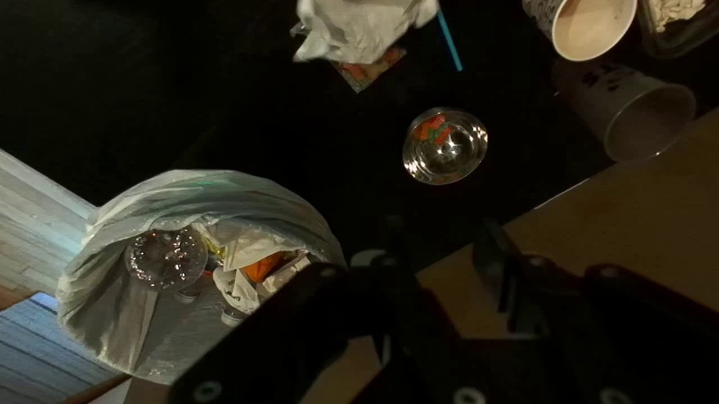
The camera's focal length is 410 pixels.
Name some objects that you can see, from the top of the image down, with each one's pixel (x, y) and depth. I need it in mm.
- white paper cup: [578, 30]; 485 mm
- clear plastic container: [678, 37]; 532 mm
- white paper cup: [635, 115]; 516 mm
- orange wrapper: [256, 271]; 449 mm
- trash bin: [137, 330]; 473 mm

